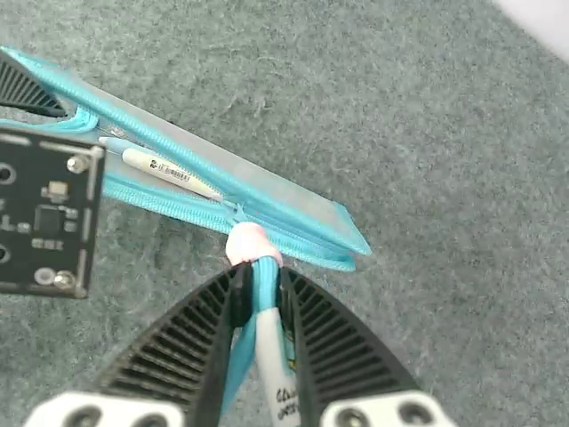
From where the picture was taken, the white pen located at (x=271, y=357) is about 110 millimeters away.
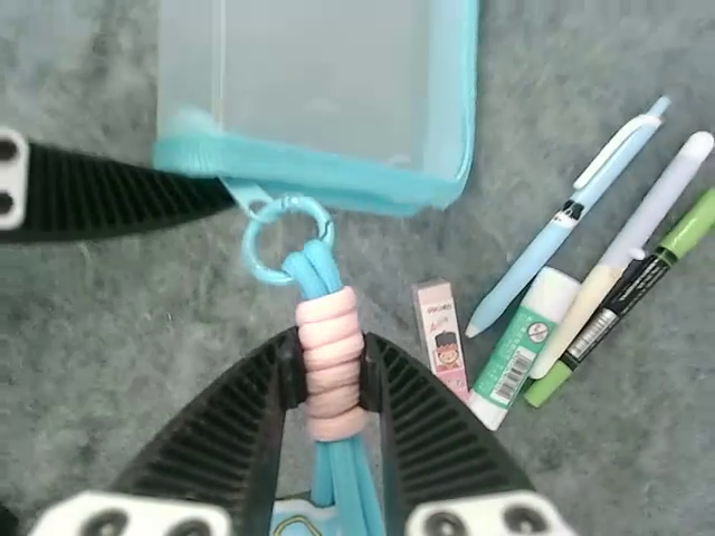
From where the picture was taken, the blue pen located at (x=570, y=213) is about 255 millimeters away.
